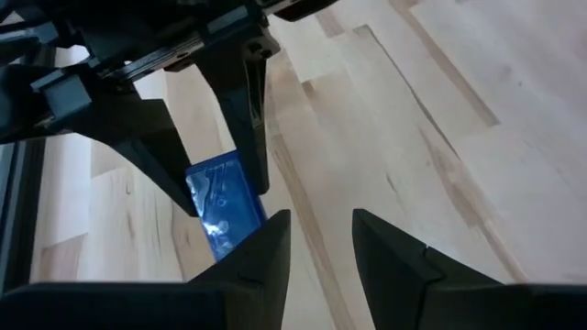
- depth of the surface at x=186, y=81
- 313 mm
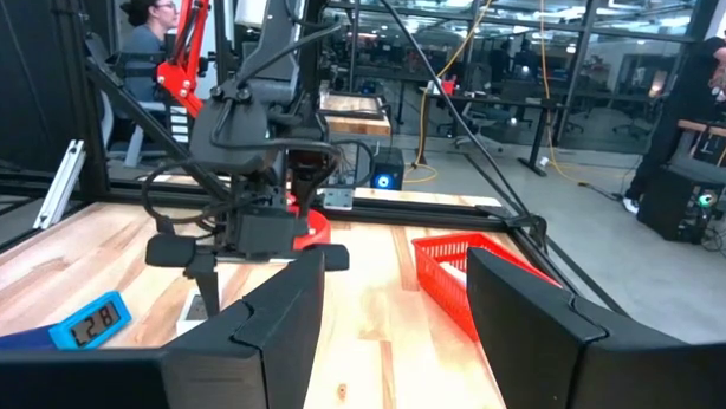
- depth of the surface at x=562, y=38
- 4072 mm
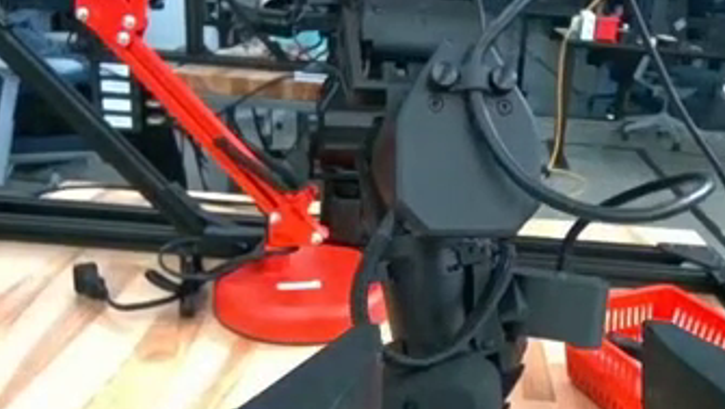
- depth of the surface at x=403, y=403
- 281 mm
